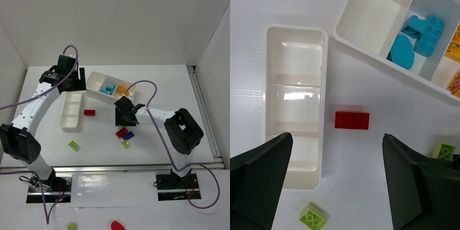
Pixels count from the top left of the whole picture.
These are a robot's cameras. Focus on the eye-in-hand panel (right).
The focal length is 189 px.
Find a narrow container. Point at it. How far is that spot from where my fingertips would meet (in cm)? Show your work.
Where the fingertips would meet: pixel (334, 137), depth ≈ 14.9 cm
Narrow container: pixel (294, 105), depth ≈ 35.4 cm
Ahead = object depth - fingertip depth = 35.4 - 14.9 = 20.5 cm
Right of the fingertips ≈ -8.2 cm
Down from the fingertips ≈ -3.7 cm
Straight-line distance = sqrt(ahead^2 + right^2 + down^2) = sqrt(20.5^2 + (-8.2)^2 + (-3.7)^2) = 22.4 cm
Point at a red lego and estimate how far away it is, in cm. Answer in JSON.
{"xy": [351, 120], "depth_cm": 35.0}
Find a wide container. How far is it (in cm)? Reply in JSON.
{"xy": [365, 21], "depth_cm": 34.6}
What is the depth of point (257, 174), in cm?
9.5
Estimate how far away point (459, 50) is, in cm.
34.9
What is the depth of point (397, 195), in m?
0.101
